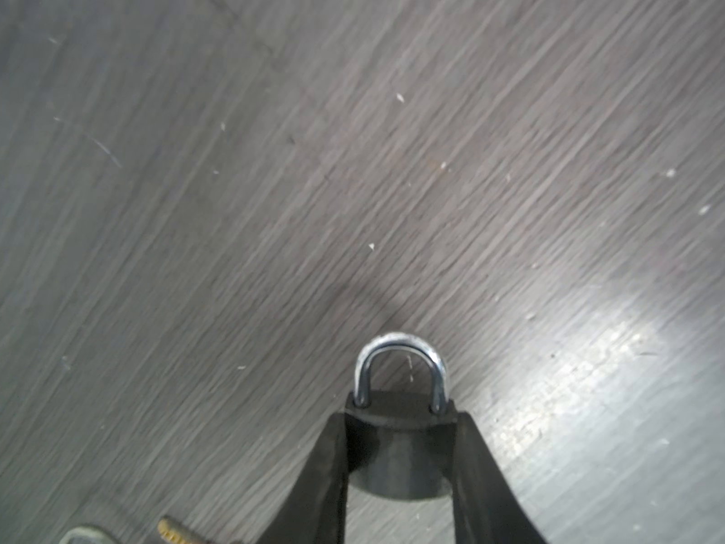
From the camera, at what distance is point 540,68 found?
82mm

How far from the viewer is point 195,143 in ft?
0.365

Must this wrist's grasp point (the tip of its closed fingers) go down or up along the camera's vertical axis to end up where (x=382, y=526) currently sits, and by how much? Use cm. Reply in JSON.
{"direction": "down", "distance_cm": 4.4}

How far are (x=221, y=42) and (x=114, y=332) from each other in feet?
0.358

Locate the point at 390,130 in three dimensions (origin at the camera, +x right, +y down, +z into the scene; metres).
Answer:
(0.009, -0.042, 0.095)

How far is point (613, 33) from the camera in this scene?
76mm

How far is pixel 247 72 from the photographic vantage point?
0.338 feet

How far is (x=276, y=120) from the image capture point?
10.3cm

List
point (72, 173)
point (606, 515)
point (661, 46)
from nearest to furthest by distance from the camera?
point (661, 46)
point (606, 515)
point (72, 173)

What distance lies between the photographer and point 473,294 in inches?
3.83

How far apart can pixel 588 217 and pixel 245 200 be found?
0.370ft

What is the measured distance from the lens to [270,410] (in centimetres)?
12.3

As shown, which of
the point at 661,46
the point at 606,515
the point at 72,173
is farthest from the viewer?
the point at 72,173

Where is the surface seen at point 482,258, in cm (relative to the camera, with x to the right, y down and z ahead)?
(3.9, -0.4, 9.5)

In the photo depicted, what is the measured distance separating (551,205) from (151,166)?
0.450 ft

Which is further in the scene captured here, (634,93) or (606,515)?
(606,515)

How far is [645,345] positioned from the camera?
0.087 metres

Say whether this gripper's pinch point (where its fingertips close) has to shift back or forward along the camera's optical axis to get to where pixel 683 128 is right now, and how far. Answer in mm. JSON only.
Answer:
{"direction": "back", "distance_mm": 20}

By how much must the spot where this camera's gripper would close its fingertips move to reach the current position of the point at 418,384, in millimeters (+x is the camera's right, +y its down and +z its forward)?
(9, -10, 12)

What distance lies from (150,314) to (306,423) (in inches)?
2.81

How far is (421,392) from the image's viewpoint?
0.107 metres

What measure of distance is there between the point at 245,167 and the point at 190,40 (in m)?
0.042

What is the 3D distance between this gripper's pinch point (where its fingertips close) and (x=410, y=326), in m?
0.032

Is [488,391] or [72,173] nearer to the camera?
[488,391]

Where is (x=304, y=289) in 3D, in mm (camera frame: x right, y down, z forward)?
(-20, 6, 111)

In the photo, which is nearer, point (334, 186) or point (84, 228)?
point (334, 186)

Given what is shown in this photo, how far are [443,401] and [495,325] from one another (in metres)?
0.029
